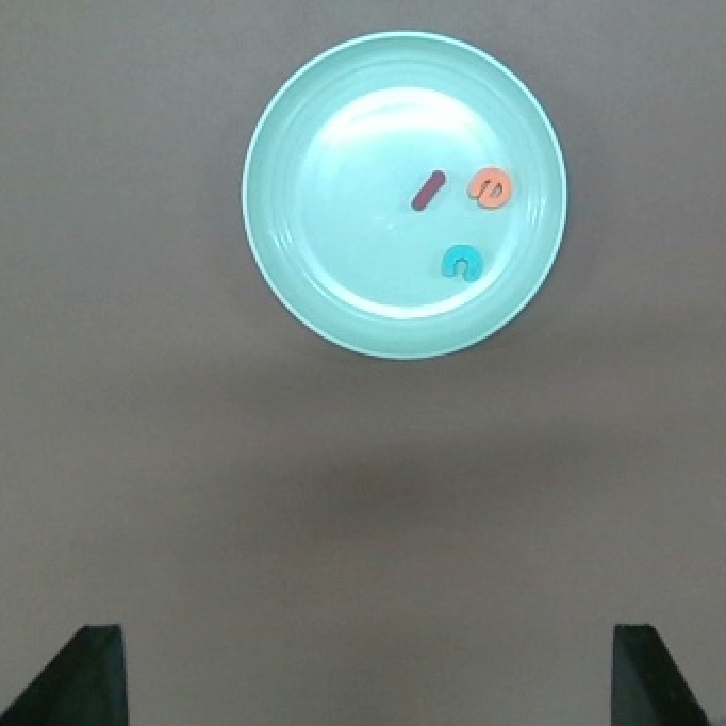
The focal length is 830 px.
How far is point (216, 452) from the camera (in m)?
0.555
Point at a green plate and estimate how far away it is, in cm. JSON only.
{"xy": [354, 218], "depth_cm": 52.3}
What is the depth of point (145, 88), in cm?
51.1
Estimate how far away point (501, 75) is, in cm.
48.8
